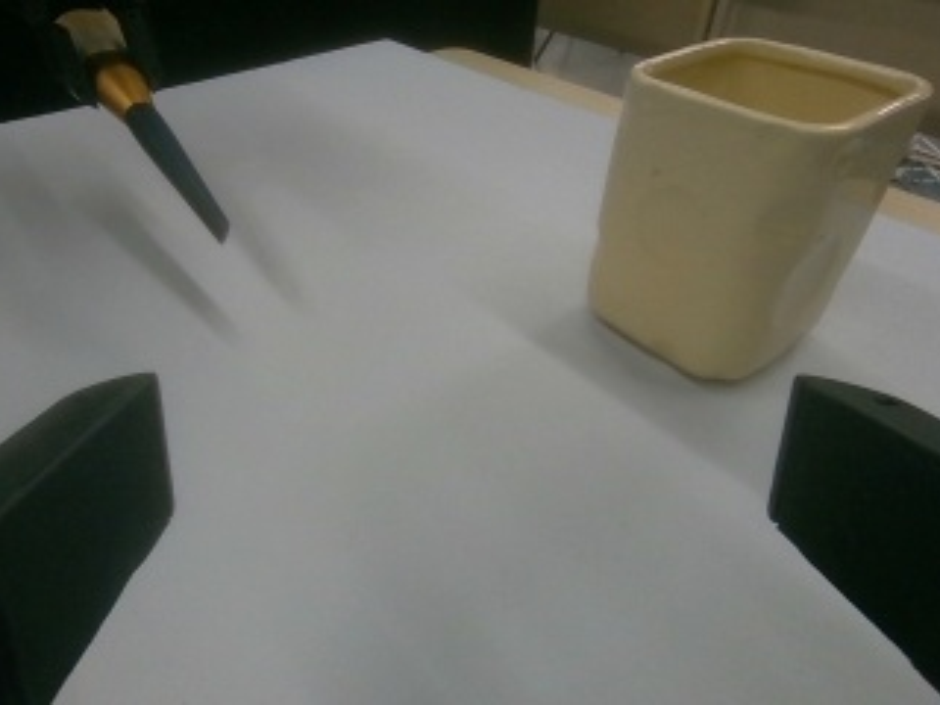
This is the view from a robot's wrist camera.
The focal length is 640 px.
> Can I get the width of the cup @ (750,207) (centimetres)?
10 centimetres.
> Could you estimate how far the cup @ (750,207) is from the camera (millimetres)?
209 millimetres.
